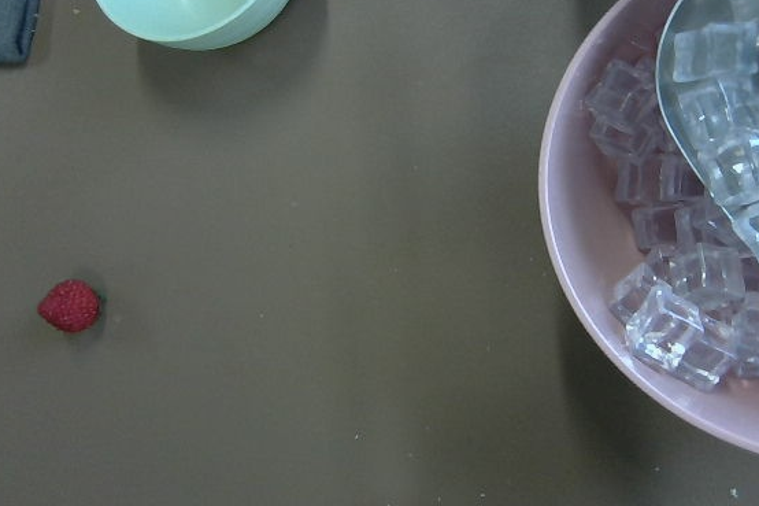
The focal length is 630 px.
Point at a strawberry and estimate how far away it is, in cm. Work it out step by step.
Position in the image: (71, 305)
Opposite edges: (52, 288), (89, 325)
Span in pixels = √((89 - 52)² + (325 - 288)²) = 52 px
Actual span ≈ 3.1 cm
Distance = focal length × actual span / span in pixels = 630 × 3.1 / 52 = 37.6 cm
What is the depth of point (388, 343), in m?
0.35
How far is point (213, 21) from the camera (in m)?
0.40
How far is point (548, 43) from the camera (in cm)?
35.5
